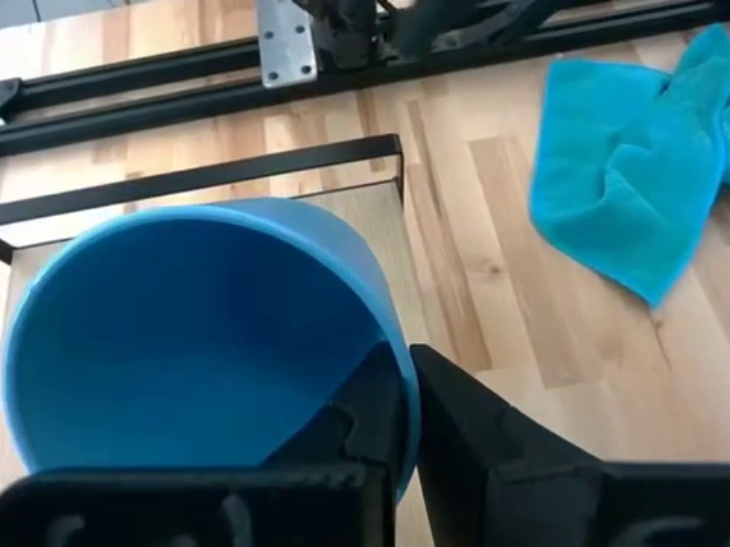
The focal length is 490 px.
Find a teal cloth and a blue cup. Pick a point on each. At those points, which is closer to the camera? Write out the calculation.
Teal cloth: pixel (654, 135), depth ≈ 37.9 cm
Blue cup: pixel (206, 313), depth ≈ 14.5 cm
Depths: 14.5 < 37.9
Closer: blue cup
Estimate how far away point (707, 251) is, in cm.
36.8
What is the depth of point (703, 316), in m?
0.35
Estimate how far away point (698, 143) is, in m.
0.37
